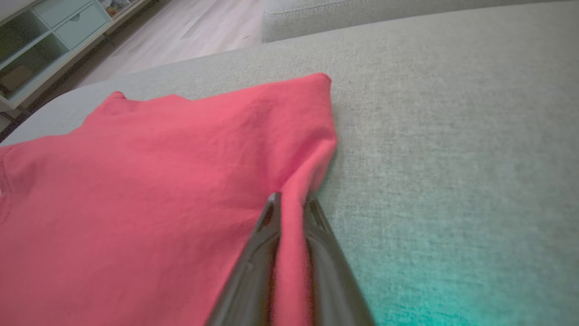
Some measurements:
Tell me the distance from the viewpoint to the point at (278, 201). 9.0 cm
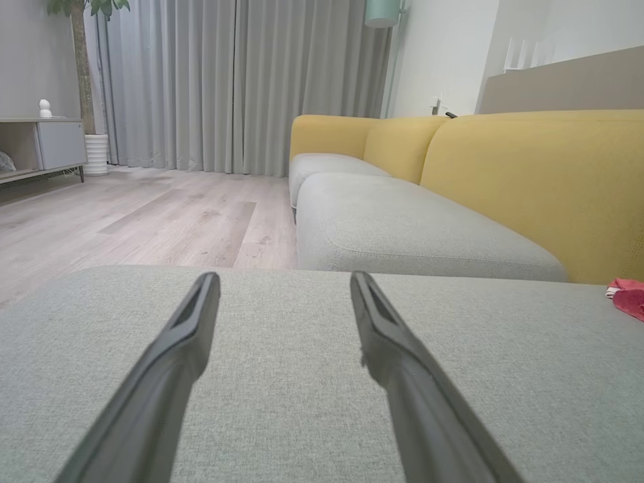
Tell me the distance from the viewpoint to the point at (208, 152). 347.5 cm
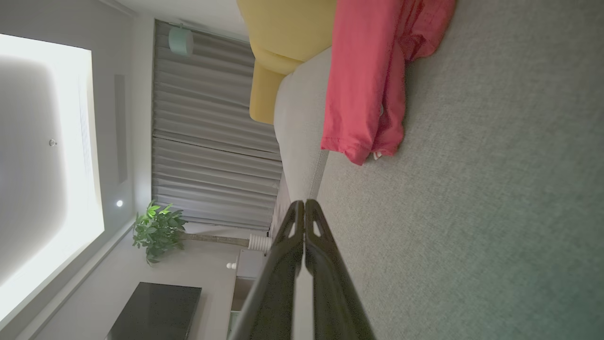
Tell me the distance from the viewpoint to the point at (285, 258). 7.2 cm
